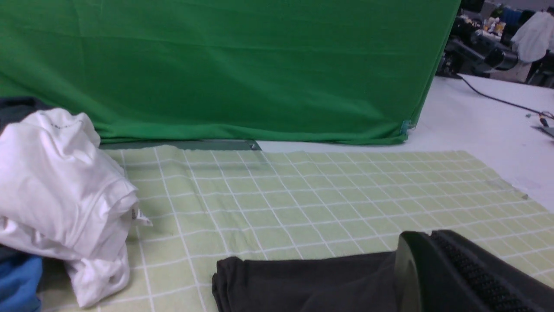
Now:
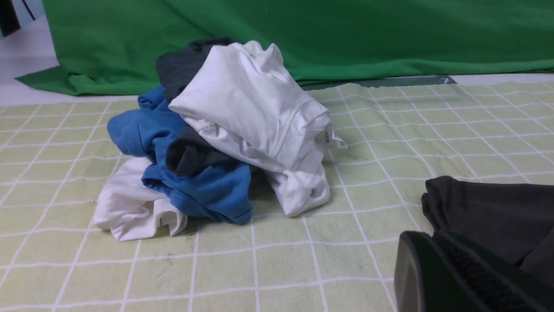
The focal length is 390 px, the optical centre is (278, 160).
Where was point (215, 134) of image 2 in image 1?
[3, 227]
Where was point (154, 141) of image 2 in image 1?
out of view
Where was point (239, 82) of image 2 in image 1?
[36, 168]
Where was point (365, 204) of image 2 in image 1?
[162, 285]
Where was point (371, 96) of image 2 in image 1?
[186, 160]
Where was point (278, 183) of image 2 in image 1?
[74, 270]
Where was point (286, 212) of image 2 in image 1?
[80, 304]
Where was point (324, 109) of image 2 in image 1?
[131, 188]
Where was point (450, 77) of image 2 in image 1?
[257, 143]
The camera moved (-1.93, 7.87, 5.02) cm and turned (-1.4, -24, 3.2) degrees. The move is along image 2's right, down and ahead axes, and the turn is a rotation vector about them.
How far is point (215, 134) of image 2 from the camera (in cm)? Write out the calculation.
Match in image 1: (3, 227)
Lens distortion: small
Corrected for the turn = (3, 227) rotated by (1.4, 24, -3.2) degrees = (204, 215)
Shift in y = 215 - 134 = 81 px
Pixels from centre = 215 - 160 = 55 px
Depth = (focal length * move down - pixels from centre * move ahead) / shift = (390 * 7.87 - 55 * 5.02) / 81 = (3069.3 - 276.1) / 81 = 2793.2 / 81 = 34.5 cm
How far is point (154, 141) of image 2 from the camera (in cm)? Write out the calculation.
Match in image 1: out of view, so can't triangulate
Estimated depth ≈ 33.4 cm
